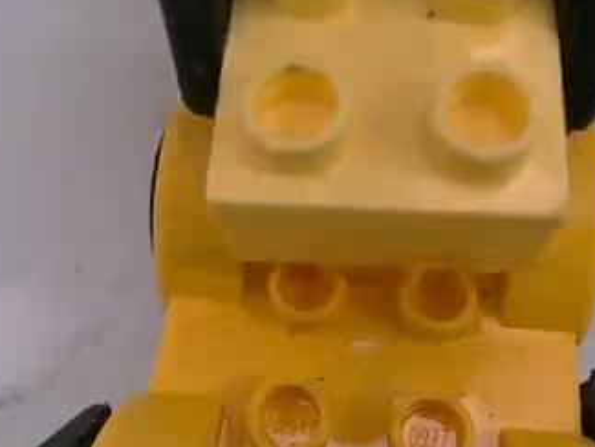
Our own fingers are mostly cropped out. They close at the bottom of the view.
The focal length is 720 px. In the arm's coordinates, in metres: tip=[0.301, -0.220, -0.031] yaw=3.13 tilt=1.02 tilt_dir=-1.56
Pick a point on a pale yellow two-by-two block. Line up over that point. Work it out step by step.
Pale yellow two-by-two block: pixel (389, 81)
Spot straight below the gripper: (343, 436)
Error right in the picture ≈ 0.006 m
Error up in the picture ≈ 0.022 m
Picture right, in the arm's axes = (cos(yaw), sin(yaw)) = (cos(3.13), sin(3.13)) = (-1.000, 0.012)
Picture up, in the arm's axes = (-sin(yaw), cos(yaw)) = (-0.012, -1.000)
Move = error right × picture right + error up × picture up = 0.006 × (-1.000, 0.012) + 0.022 × (-0.012, -1.000) = (-0.006, -0.022) m
Target = tip + move = (0.301, -0.220) + (-0.006, -0.022) = (0.295, -0.242) m
Distance to move = √((-0.006)² + (-0.022)²) = 0.023 m
Already lined up (within 0.02 m)? 0.023 ≥ 0.02, so no
